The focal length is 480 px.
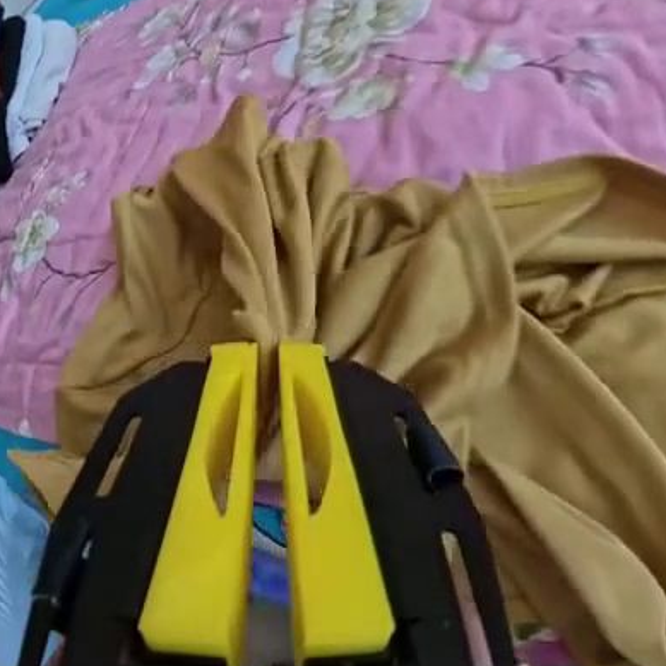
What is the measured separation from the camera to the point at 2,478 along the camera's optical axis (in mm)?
466

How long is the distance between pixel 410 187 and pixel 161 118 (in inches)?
14.55

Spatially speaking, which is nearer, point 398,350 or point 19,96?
point 398,350

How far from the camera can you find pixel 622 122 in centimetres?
25.8

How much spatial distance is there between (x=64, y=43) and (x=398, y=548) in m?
1.026

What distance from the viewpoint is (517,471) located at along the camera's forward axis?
20.9cm

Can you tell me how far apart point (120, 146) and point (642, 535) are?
59.7cm

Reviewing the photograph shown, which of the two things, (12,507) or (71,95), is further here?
(71,95)

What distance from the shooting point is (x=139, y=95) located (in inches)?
21.76

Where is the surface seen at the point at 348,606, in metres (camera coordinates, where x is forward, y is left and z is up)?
(0.061, -0.003, -0.038)

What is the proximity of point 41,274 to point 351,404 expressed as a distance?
48.8 cm

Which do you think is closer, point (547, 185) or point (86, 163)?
point (547, 185)

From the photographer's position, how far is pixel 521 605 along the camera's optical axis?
8.11 inches

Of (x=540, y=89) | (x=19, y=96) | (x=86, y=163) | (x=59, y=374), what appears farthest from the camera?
(x=19, y=96)

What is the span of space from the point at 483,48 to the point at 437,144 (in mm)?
109

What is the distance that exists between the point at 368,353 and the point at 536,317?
86 millimetres

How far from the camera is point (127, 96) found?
564 millimetres

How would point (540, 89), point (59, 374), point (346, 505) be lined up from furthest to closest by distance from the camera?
point (59, 374) → point (540, 89) → point (346, 505)

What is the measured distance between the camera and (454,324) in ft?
0.735

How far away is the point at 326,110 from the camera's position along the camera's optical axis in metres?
0.376

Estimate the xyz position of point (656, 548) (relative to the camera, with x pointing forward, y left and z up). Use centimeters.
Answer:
(17.3, -14.5, -9.1)

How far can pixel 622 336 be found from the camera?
0.209 metres

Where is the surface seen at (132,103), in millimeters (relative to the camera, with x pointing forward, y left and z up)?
(548, 253, 302)
